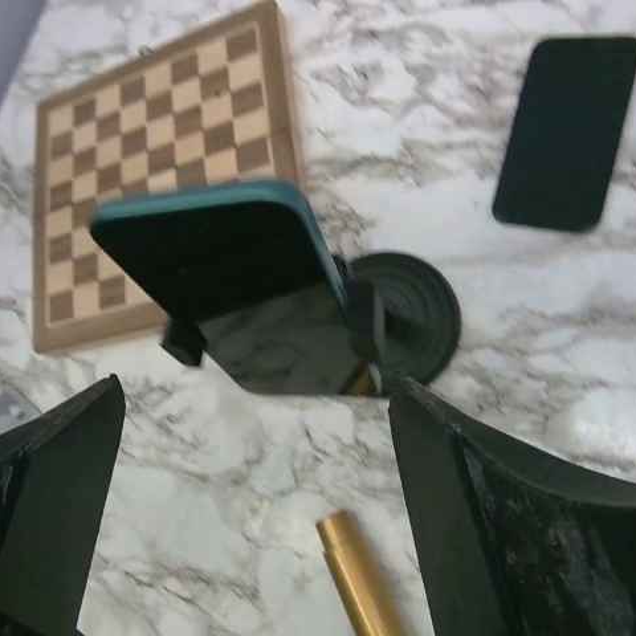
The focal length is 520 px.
Q: Give me the width of the phone at 578,86, please.
A: 7.1 cm
Q: Which of these two is further from the camera: the phone at 578,86, the chessboard at 198,111?
A: the chessboard
Q: How much is the distance from the phone at 578,86 to the chessboard at 198,111?
A: 31.1 cm
